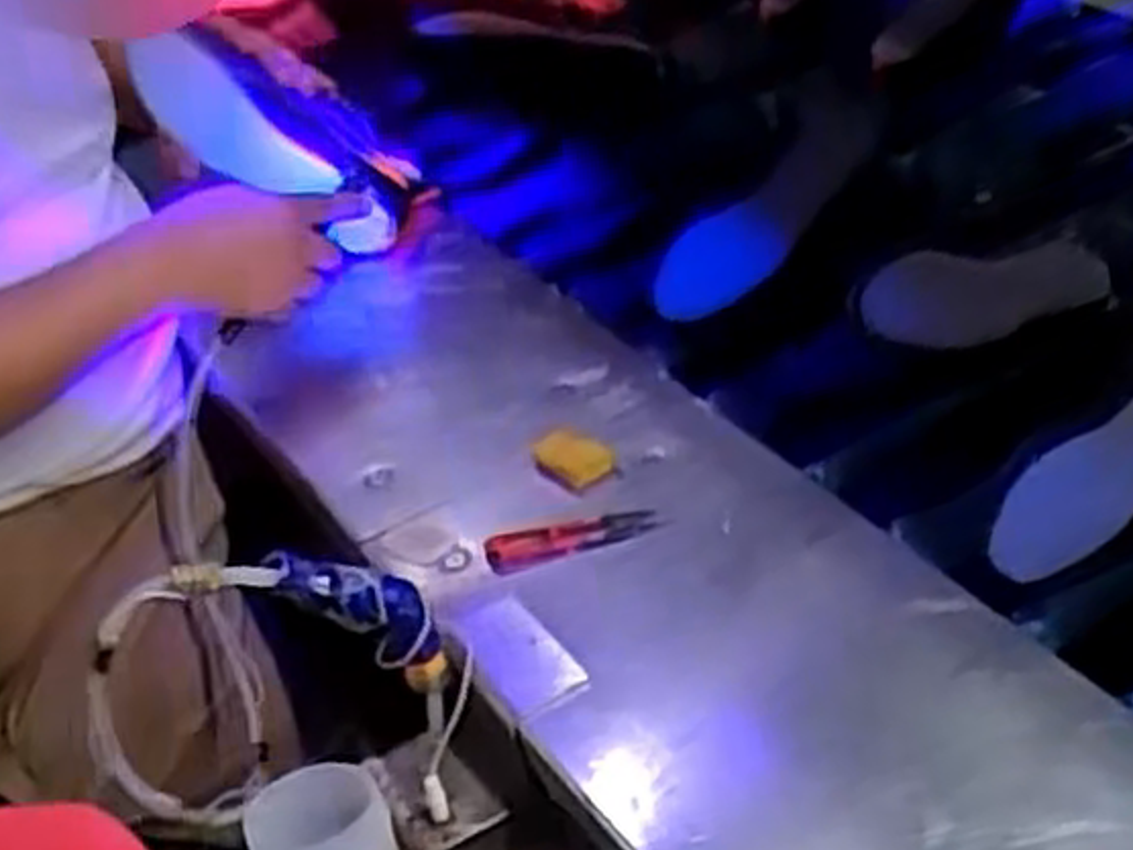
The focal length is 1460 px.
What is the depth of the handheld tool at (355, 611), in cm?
73.8
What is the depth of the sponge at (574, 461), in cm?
91.1
